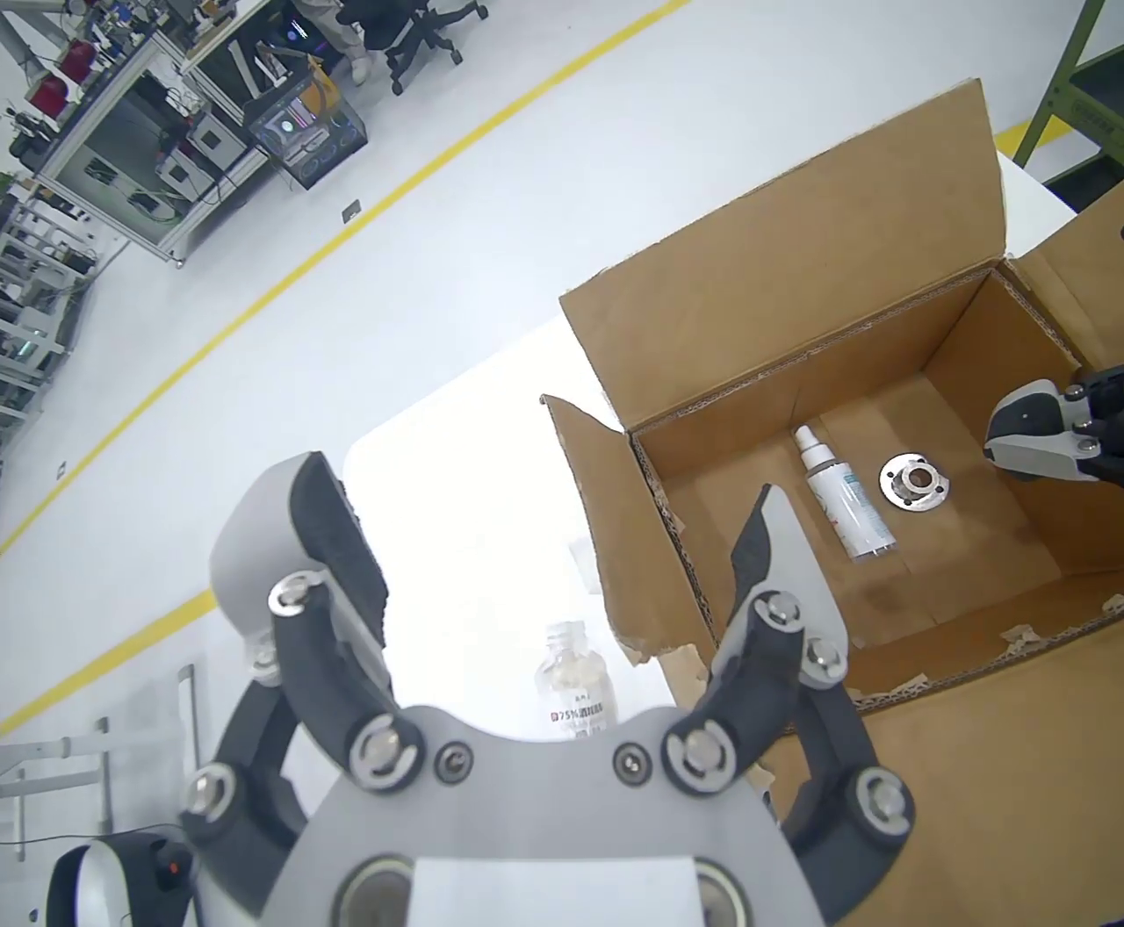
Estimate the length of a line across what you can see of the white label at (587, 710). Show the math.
Real span ~ 7.1 cm
Edge pixels: (547, 718), (611, 706)
Span in pixels = sqrt((611 - 547)**2 + (718 - 706)**2) = 65 px
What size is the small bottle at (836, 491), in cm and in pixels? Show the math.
Real span ~ 13.7 cm
Edge pixels: (798, 428), (876, 555)
Span in pixels = sqrt((876 - 798)**2 + (555 - 428)**2) = 149 px
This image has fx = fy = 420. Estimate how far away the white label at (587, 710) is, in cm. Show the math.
Distance from the camera = focal length * real span / span in pixels = 420 * 7.1 / 65 = 45.9 cm
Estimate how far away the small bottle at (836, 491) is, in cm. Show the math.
Distance from the camera = focal length * real span / span in pixels = 420 * 13.7 / 149 = 38.6 cm
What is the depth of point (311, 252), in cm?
213.0
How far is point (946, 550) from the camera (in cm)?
36.0
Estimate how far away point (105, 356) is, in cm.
285.5
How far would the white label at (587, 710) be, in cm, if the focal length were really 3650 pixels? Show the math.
Distance from the camera = focal length * real span / span in pixels = 3650 * 7.1 / 65 = 398.7 cm
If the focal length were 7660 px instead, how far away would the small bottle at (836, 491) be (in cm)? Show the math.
Distance from the camera = focal length * real span / span in pixels = 7660 * 13.7 / 149 = 704.3 cm
